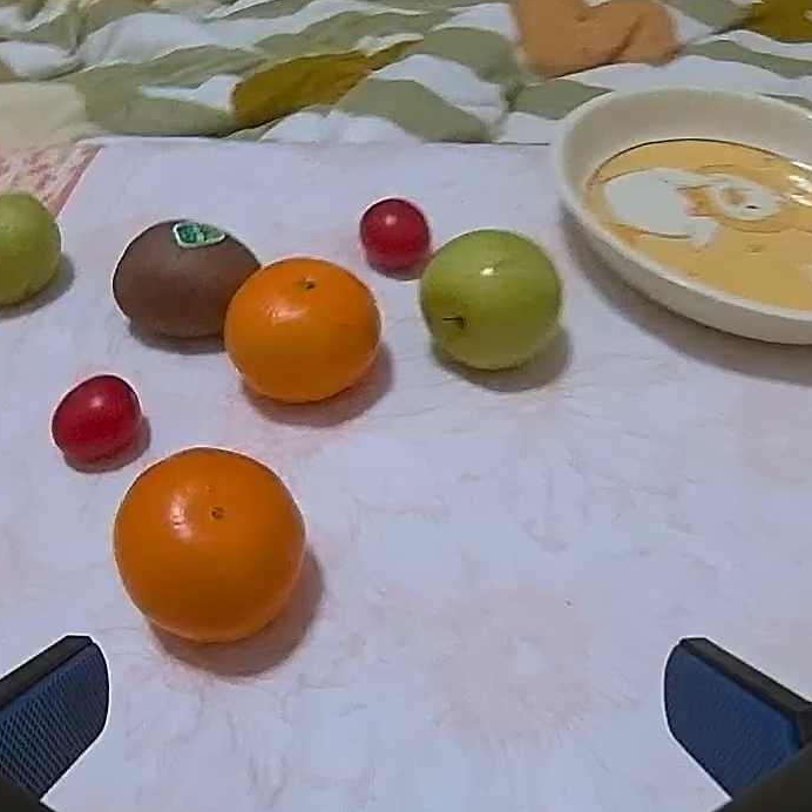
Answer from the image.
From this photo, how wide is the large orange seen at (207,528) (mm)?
57 mm
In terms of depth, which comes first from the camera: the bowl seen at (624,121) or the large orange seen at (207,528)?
the large orange
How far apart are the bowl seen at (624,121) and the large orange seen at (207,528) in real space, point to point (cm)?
32.1 cm
